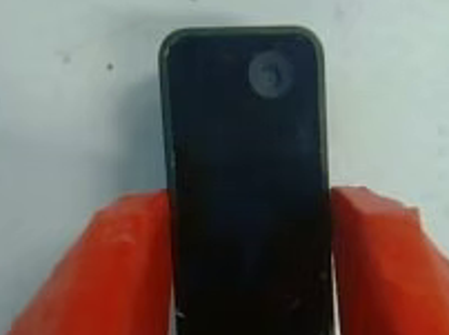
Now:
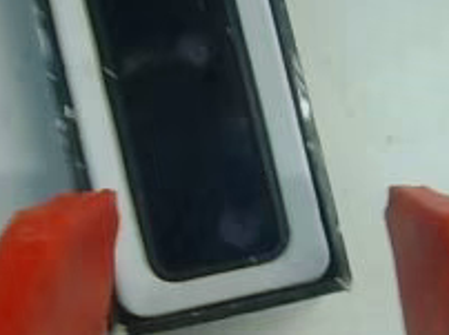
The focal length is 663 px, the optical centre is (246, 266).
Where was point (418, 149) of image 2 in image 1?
out of view
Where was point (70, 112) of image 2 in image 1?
out of view
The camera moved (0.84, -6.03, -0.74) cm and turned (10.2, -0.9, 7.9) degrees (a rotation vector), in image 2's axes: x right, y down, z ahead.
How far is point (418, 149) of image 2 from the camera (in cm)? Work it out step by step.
Match in image 1: out of view, so can't triangulate
Depth ≈ 15.3 cm
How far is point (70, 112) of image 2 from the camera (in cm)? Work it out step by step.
Match in image 1: out of view, so can't triangulate
Depth ≈ 12.4 cm
